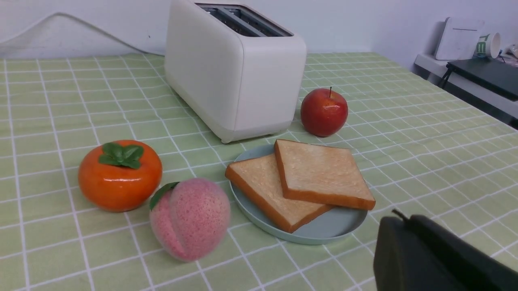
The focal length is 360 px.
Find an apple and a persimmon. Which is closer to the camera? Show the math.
Apple: pixel (324, 108), depth ≈ 59.3 cm
Persimmon: pixel (119, 174), depth ≈ 37.5 cm
Compare the depths: 37.5 < 59.3
Closer: persimmon
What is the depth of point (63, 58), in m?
0.69
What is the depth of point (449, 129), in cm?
77.3
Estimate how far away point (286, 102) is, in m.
0.55
